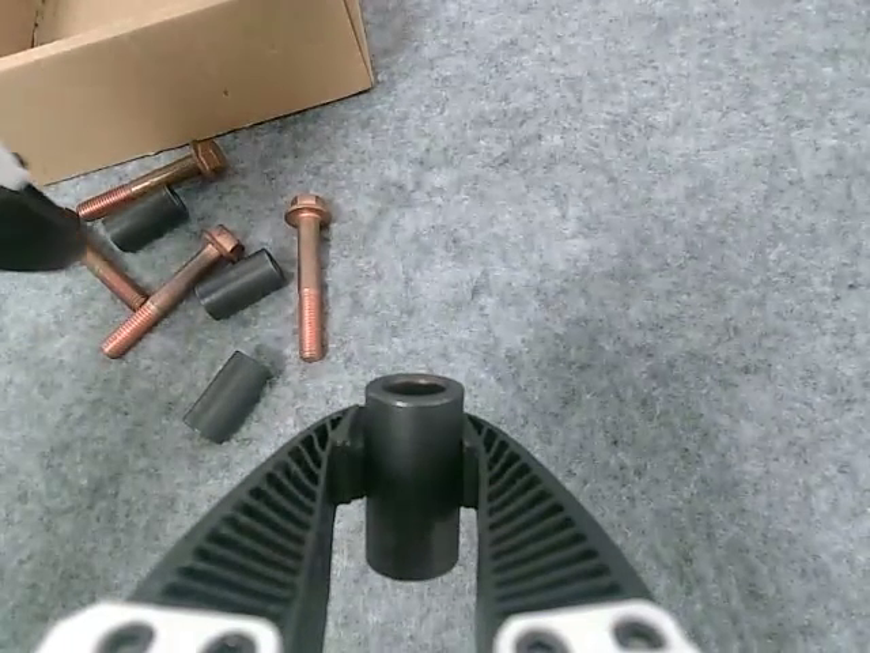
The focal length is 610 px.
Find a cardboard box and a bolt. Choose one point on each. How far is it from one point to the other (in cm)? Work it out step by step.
Cardboard box: pixel (110, 82), depth: about 26.4 cm
Bolt: pixel (222, 245), depth: about 26.9 cm
Offset across the image: about 8.3 cm
Depth offset = 26.9 - 26.4 = 0.5 cm
Straight-line distance = sqrt(offset across the image^2 + depth offset^2) = sqrt(8.3^2 + 0.5^2) = 8.3 cm
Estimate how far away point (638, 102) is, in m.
0.288
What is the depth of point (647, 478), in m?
0.222
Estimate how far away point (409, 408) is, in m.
0.116
